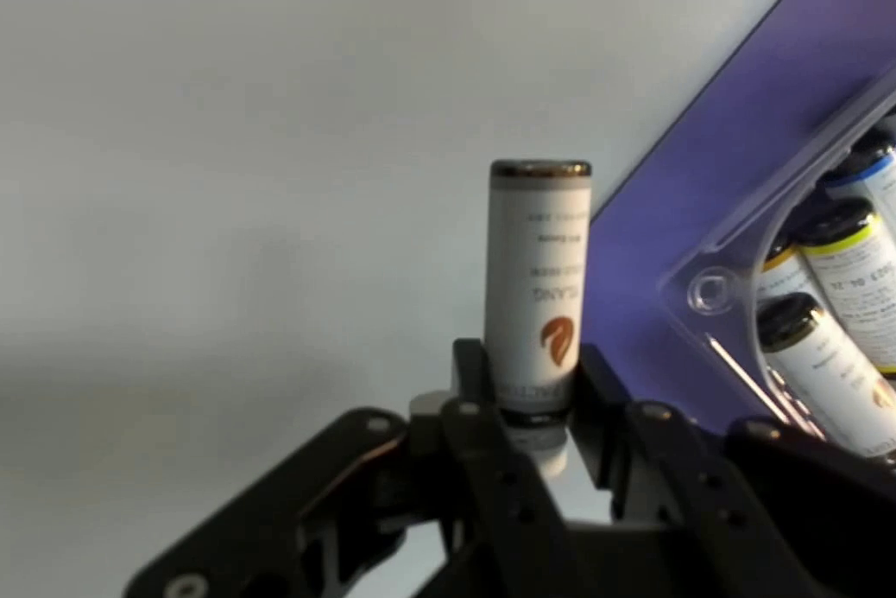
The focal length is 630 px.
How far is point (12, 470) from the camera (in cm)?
28.2
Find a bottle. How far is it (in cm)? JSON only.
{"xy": [865, 420], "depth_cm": 20.6}
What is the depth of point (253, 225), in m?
0.25
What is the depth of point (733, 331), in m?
0.19
